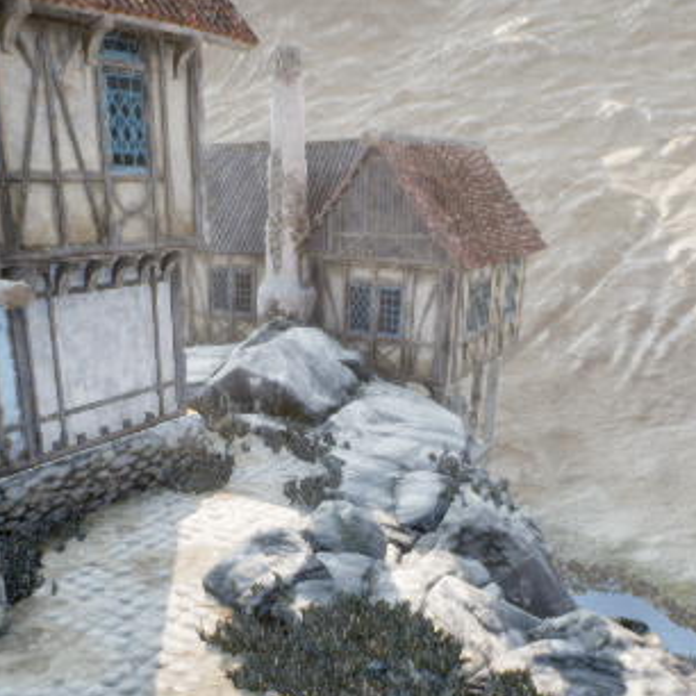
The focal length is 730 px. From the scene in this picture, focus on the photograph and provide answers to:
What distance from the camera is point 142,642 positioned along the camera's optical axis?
784cm

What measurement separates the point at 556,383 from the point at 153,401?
108ft

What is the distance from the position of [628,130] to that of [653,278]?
2887 centimetres

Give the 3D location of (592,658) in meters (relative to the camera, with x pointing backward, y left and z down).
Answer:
(-7.44, -2.54, 3.28)

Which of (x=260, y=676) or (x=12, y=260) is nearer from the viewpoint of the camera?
(x=260, y=676)

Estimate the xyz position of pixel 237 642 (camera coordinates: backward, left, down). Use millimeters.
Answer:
(-7683, 1235, 3294)

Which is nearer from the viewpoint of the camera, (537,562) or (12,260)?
(12,260)

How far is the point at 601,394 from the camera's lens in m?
40.2

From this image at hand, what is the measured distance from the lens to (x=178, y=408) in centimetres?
1272

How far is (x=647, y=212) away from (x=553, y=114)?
25004 mm

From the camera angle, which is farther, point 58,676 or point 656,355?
point 656,355

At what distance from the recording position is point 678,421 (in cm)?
3783

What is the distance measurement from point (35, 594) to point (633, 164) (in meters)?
65.2

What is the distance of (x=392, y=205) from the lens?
60.8ft

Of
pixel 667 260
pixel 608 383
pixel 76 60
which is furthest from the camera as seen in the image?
pixel 667 260

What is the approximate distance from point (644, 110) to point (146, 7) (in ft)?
242

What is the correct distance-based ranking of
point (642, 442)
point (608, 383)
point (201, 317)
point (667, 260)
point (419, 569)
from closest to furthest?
1. point (419, 569)
2. point (201, 317)
3. point (642, 442)
4. point (608, 383)
5. point (667, 260)

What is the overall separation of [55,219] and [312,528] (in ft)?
17.5

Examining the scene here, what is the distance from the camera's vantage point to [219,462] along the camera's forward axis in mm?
12910

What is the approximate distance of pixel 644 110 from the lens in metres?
74.8

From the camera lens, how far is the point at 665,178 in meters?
61.8

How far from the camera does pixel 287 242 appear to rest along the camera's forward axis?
19.7 meters

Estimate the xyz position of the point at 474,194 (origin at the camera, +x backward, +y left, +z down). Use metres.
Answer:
(-21.43, -3.47, -4.16)
